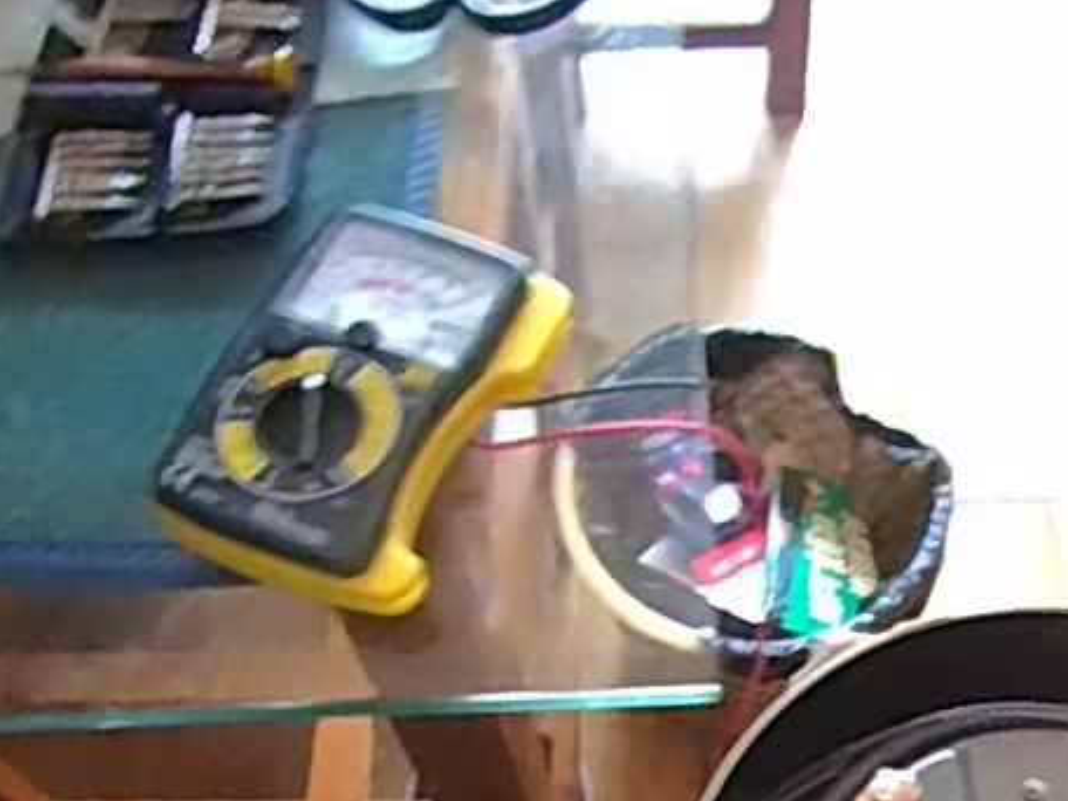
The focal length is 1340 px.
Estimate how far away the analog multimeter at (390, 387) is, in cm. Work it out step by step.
Opposite edges: (459, 230), (260, 586)
Actual size ≈ 11.6 cm
Size in the image = √((459 − 260)² + (586 − 230)²) = 408 px
Distance from the camera = focal length × actual size ÷ size in the image = 1340 × 11.6 ÷ 408 = 38.1 cm
